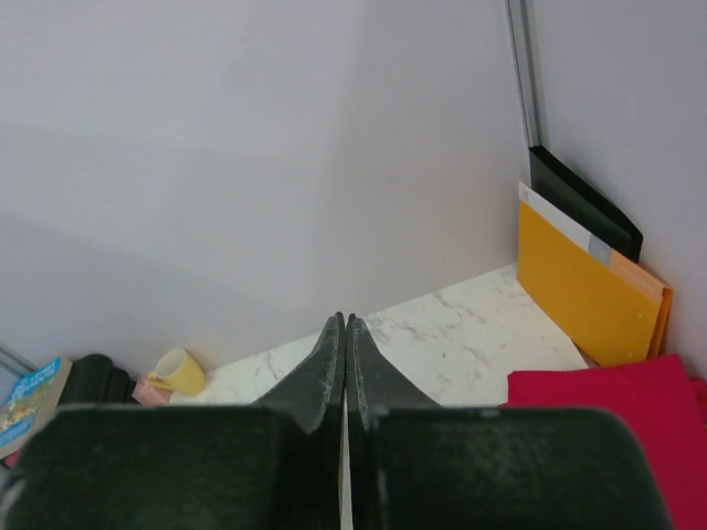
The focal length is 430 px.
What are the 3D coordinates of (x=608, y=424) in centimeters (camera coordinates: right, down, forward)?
(2.0, 1.2, 3.3)

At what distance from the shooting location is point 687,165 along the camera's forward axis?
0.43 meters

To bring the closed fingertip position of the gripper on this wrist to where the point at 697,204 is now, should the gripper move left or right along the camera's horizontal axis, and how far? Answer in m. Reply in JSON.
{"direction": "right", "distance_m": 0.352}

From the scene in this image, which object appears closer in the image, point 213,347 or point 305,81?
point 305,81

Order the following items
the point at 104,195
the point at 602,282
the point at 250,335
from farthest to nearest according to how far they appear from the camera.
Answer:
the point at 250,335
the point at 104,195
the point at 602,282

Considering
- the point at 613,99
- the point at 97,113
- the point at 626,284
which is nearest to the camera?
the point at 613,99

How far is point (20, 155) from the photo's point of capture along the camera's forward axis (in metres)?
0.70

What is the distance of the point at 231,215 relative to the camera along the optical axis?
0.81 metres

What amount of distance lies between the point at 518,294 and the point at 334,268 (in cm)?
38.2

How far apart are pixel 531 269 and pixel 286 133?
0.52 m

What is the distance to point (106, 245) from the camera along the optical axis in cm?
81.9

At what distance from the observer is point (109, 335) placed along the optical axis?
0.97 metres

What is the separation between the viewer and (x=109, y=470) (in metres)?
0.03

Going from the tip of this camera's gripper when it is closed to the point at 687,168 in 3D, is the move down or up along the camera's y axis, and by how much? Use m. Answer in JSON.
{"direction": "up", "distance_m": 0.118}

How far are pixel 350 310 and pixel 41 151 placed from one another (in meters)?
0.65

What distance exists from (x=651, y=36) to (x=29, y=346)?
1.22m

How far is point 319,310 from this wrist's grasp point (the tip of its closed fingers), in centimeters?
83.7

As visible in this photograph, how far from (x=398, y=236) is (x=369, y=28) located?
384 millimetres

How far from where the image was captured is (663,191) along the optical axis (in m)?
0.48

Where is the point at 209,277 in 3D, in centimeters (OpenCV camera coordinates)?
(-29.4, 2.4, 89.3)

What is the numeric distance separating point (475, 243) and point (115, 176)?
69.4 centimetres

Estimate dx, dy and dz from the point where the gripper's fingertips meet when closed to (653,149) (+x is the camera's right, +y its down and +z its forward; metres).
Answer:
(0.332, -0.148, 0.318)

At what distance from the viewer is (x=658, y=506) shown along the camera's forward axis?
0.098ft

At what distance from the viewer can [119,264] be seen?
0.85m

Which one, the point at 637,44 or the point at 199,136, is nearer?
the point at 637,44

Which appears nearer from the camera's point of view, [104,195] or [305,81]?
[305,81]

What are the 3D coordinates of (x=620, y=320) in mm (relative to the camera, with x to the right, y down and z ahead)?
(389, 79, 620)
